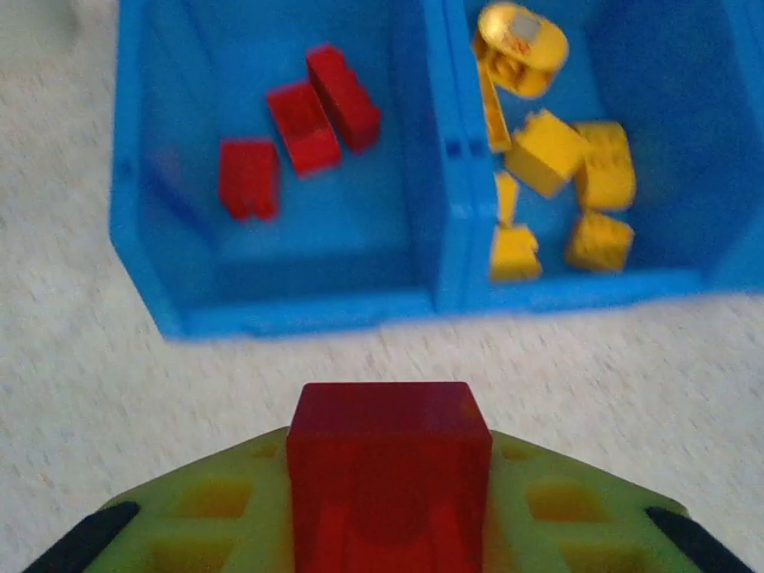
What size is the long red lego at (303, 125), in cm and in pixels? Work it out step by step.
Real size ≈ 5.9 cm
Edges: (287, 87), (322, 168)
Size in pixels = sqrt((322 - 287)^2 + (168 - 87)^2) = 88 px
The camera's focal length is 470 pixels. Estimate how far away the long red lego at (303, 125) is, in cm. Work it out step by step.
Distance from the camera = focal length * real size / size in pixels = 470 * 5.9 / 88 = 31.5 cm
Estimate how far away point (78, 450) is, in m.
0.271
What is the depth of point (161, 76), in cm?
23.3
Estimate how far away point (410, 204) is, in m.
0.297
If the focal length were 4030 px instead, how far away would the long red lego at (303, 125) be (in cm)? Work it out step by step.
Distance from the camera = focal length * real size / size in pixels = 4030 * 5.9 / 88 = 270.2 cm
